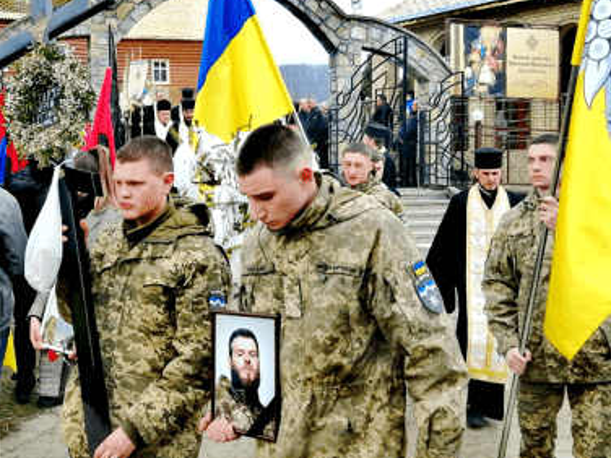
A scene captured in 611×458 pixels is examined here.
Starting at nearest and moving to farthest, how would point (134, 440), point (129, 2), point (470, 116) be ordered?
1. point (134, 440)
2. point (129, 2)
3. point (470, 116)

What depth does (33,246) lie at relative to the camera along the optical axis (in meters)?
2.80

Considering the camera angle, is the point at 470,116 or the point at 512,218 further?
the point at 470,116

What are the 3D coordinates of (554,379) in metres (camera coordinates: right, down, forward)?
(1.18, 0.72, 3.99)

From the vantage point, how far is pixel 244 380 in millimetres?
2669

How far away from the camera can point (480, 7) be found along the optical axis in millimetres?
25701

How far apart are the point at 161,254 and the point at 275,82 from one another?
196 cm

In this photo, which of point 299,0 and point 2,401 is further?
point 299,0

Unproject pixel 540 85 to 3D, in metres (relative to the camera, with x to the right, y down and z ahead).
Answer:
(6.04, -3.78, 21.35)

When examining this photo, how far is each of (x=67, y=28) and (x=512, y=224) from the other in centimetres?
562

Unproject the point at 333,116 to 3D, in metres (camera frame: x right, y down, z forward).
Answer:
(0.58, -2.41, 16.79)

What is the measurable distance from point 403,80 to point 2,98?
7726 millimetres

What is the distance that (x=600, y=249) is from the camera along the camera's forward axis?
10.4 feet

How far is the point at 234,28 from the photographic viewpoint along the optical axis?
4771mm

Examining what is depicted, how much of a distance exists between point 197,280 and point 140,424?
567 millimetres

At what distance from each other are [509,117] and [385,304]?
72.1ft

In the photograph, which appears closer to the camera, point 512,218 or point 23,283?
point 512,218

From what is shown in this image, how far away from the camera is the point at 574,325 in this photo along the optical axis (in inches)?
125

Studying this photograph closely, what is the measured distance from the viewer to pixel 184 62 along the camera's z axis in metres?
46.9

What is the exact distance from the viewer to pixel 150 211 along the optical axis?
3.01 meters

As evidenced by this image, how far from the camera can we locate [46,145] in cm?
713

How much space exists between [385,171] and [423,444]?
32.1 ft

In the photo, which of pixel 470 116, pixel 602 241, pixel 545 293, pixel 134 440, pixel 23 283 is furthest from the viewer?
pixel 470 116
